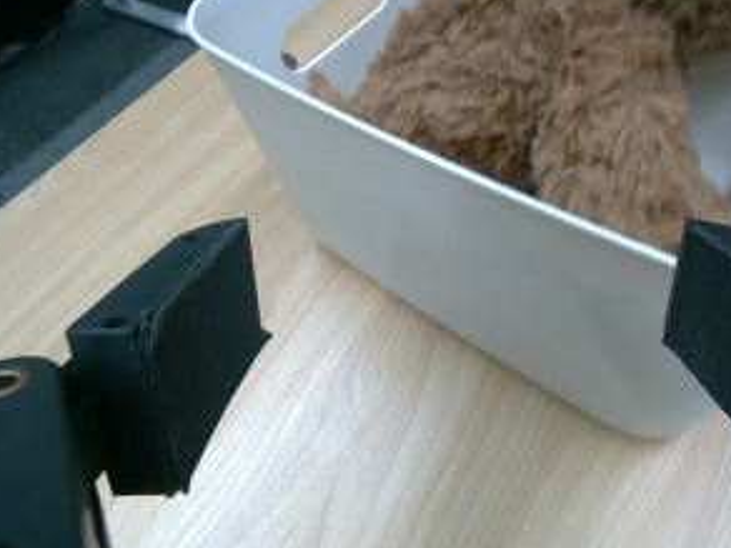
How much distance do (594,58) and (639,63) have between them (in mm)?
12

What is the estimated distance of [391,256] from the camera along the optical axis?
0.25 meters

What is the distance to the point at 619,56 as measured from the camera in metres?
0.14

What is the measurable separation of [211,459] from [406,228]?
0.16m

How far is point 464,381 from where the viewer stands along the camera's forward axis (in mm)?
271

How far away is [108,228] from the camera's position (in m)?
0.39

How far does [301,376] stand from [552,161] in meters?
0.19

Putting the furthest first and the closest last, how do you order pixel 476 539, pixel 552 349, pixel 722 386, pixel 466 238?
pixel 476 539, pixel 552 349, pixel 466 238, pixel 722 386

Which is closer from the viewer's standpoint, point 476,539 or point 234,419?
point 476,539

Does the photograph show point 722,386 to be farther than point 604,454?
No

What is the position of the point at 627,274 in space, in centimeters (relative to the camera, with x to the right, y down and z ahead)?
(6.7, 0.0, 13.2)

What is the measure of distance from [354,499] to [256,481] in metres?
0.05

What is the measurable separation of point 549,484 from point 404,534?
2.70 inches

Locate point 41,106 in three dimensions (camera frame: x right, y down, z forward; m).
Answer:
(-0.955, -0.500, 1.731)

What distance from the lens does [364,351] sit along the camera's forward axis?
294 millimetres

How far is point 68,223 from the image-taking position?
405mm

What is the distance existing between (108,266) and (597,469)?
1.040 feet

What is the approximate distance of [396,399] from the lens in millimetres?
275

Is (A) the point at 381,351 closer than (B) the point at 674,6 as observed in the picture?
No

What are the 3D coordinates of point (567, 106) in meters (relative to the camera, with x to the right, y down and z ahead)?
(0.056, -0.047, 0.146)

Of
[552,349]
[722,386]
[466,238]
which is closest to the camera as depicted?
[722,386]

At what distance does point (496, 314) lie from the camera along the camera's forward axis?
0.708ft

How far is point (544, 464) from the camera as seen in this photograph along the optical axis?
0.24 meters
